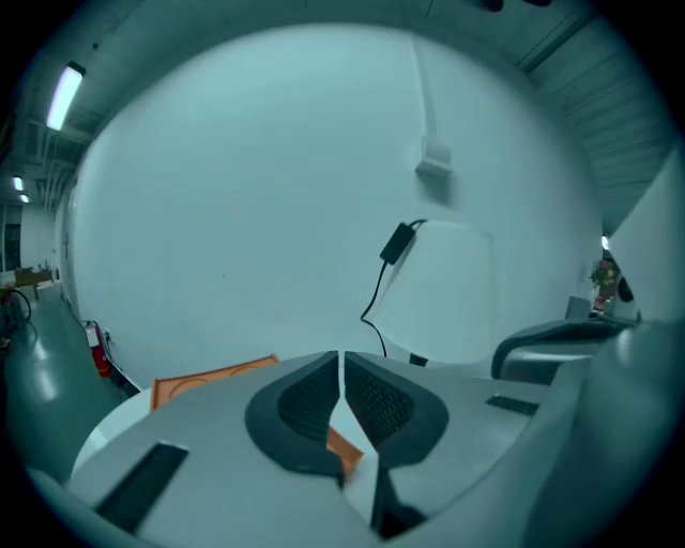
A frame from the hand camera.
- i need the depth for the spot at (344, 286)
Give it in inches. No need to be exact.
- 15 in
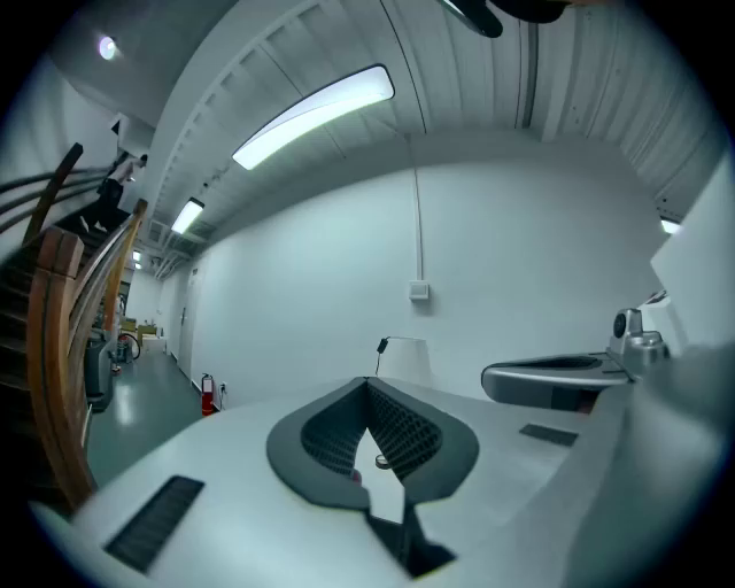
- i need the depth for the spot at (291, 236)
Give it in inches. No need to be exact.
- 49 in
